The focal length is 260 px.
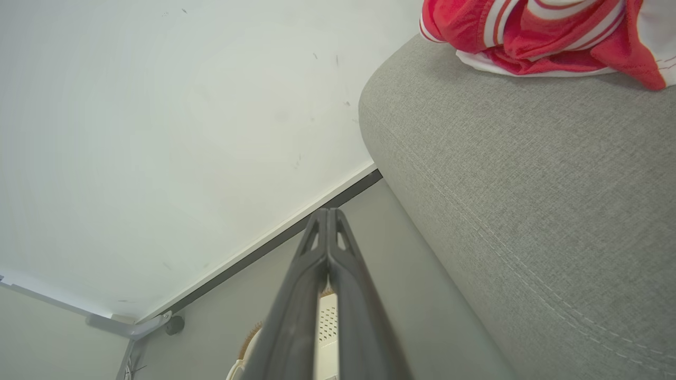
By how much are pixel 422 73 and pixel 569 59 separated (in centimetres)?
17.2

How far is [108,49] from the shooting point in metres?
0.466

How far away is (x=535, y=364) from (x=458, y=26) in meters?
0.275

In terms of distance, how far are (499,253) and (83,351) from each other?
121.0 cm

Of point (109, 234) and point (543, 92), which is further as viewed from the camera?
point (109, 234)

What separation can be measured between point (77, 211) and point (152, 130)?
0.347 m

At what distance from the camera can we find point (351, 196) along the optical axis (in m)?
0.799

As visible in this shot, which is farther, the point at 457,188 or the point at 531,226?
the point at 457,188

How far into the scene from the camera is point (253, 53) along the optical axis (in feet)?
1.710

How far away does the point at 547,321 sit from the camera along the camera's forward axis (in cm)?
15.7

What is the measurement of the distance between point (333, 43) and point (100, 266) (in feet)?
3.128

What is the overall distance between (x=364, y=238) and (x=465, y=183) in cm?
48.6

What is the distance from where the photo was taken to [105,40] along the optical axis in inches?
17.97

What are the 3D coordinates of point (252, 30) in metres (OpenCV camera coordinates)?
(-0.166, -0.354, 0.495)

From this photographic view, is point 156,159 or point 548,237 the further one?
point 156,159

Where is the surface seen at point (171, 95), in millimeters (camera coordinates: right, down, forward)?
(-356, -247, 540)

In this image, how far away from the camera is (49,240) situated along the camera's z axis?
27.48 inches

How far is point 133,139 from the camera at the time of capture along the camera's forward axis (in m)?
0.580

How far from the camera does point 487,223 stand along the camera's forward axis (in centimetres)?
19.9

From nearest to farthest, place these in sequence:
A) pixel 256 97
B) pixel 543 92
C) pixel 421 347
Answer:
pixel 543 92
pixel 421 347
pixel 256 97

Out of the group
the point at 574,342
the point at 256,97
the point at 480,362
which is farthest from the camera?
the point at 256,97

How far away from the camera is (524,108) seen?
0.664 feet

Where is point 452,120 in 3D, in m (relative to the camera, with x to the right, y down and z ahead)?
(0.114, -0.090, 0.254)
